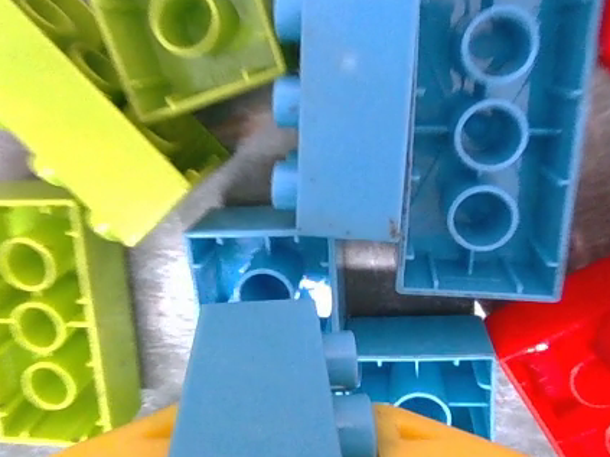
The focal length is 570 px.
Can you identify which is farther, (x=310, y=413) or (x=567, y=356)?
(x=567, y=356)

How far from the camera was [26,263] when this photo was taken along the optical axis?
13.1cm

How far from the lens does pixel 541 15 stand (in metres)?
0.111

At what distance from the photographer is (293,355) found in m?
0.077

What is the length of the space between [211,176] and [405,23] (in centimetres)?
6.4

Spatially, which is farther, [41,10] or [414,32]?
[41,10]

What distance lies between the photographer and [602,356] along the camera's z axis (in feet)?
0.360

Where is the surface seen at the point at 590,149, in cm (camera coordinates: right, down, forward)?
(6.2, -1.7, 12.3)

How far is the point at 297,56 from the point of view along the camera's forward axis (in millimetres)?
110

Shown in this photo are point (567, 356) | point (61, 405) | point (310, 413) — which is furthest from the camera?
point (61, 405)

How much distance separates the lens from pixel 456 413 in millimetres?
128

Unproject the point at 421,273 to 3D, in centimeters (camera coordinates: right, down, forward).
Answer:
(2.4, 0.9, 11.8)

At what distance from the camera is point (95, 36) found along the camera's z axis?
0.125 m

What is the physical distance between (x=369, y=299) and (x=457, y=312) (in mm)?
21

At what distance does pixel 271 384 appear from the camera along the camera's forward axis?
0.071 m

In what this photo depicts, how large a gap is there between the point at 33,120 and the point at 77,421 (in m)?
0.080

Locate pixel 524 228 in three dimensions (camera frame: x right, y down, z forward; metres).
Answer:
(0.046, 0.000, 0.120)

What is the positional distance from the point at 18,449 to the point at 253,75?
14.2 cm

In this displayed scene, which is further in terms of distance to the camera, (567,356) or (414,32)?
(567,356)

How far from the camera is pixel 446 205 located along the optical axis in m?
0.113

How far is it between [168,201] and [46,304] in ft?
0.154

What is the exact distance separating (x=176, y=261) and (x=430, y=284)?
0.216ft

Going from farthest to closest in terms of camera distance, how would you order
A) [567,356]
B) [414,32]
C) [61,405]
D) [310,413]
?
[61,405]
[567,356]
[414,32]
[310,413]
